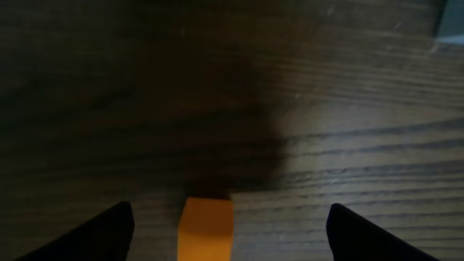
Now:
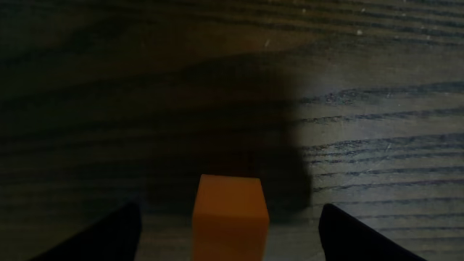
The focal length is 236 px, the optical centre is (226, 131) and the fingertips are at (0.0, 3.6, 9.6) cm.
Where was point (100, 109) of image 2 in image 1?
[112, 149]
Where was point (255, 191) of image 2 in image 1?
[227, 212]
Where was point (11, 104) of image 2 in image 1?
[46, 145]
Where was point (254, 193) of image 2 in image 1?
[225, 214]
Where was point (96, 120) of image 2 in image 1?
[108, 157]
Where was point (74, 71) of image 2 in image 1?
[94, 123]
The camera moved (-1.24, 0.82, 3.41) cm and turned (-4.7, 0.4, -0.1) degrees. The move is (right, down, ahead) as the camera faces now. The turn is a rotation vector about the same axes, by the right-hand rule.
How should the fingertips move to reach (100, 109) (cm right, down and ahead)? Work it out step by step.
Match in image 1: (112, 149)
Lens distortion: small, but the shift is too small to rely on once the turn is undone
Depth by eye ~ 9.2 cm
Right of the camera = (x - centre x) * depth / focal length = (100 - 226) * 9.2 / 236 = -4.9 cm
Down from the camera = (y - centre y) * depth / focal length = (109 - 131) * 9.2 / 236 = -0.9 cm
Offset = (right, down, depth) - fingertips = (-4.9, -0.9, 9.2) - (0.0, 3.6, 9.6) = (-4.9, -4.5, -0.4) cm
Would the fingertips close on that exact spot? no
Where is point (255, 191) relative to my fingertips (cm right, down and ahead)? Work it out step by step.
Match in image 1: (227, 212)
Lens distortion: small
Corrected for the turn = (227, 212) rotated by (4.7, -0.4, 0.1) degrees = (225, 191)
Disparity in x = 225 - 255 = -30 px
Pixels from centre = 225 - 226 = -1 px
Depth = (focal length * move right - pixels from centre * move ahead) / disparity = (236 * (-1.24) - (-1) * 3.41) / (-30) = (-292.64 - (-3.41)) / (-30) = -289.23 / (-30) = 9.6 cm
Right of the camera = (x - centre x) * depth / focal length = (255 - 226) * 9.6 / 236 = 1.2 cm
Down from the camera = (y - centre y) * depth / focal length = (191 - 131) * 9.6 / 236 = 2.4 cm
Offset = (right, down, depth) - fingertips = (1.2, 2.4, 9.6) - (0.0, 3.6, 9.6) = (1.2, -1.2, 0.0) cm
Would the fingertips close on that exact spot? maybe
